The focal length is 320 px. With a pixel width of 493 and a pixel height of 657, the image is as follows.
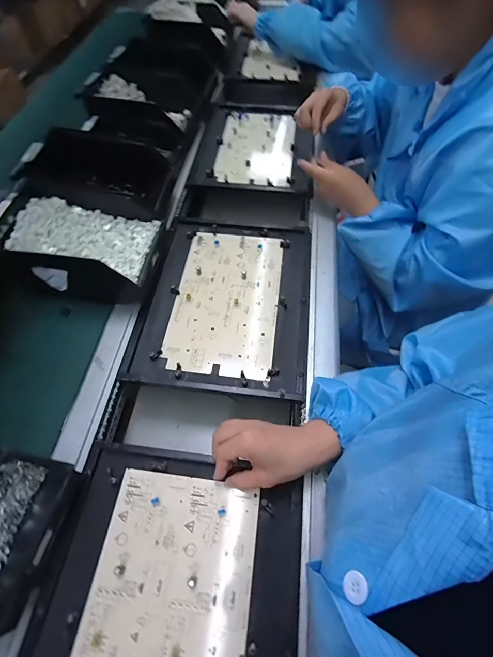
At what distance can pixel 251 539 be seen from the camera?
1.229 feet

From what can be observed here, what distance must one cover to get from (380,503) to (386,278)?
433mm

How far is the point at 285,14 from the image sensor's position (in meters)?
0.861

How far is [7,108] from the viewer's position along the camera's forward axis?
1.863m

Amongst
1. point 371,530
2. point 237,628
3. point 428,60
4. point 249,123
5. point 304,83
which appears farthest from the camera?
point 304,83

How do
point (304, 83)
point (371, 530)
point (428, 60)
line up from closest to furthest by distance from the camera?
1. point (371, 530)
2. point (428, 60)
3. point (304, 83)

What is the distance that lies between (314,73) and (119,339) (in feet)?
3.061

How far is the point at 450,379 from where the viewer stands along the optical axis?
0.855 ft

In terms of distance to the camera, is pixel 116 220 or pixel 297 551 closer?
pixel 297 551

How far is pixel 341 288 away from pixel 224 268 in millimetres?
303

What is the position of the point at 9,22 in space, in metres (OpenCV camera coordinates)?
(-1.309, -1.689, 1.785)

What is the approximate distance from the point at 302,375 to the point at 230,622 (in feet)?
0.961

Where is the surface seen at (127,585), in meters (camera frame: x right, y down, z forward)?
(-0.130, 0.280, 0.352)

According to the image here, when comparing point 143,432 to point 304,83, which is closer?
point 143,432

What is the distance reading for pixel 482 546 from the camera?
0.594 feet

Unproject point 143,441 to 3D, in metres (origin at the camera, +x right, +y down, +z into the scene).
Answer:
(-0.163, 0.179, 0.511)

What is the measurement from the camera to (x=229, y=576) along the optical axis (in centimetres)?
35.7

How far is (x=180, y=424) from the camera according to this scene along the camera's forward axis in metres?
0.548

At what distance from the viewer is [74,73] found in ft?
2.768

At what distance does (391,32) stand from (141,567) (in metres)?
0.775

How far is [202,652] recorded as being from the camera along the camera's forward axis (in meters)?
0.325

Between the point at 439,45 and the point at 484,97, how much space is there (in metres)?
0.103

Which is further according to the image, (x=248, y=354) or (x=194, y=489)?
(x=248, y=354)
